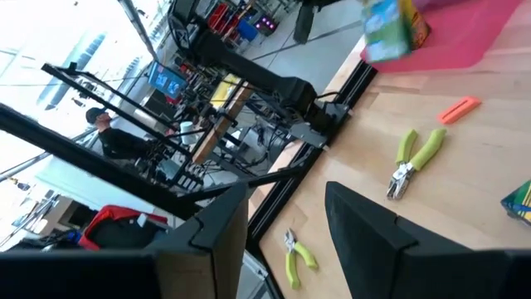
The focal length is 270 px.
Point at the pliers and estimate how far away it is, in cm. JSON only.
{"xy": [410, 166], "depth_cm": 42.7}
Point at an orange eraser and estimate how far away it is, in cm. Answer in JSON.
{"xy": [469, 102], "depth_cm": 41.3}
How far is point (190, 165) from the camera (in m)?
1.964
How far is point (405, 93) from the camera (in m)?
0.551
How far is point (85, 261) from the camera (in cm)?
3.3
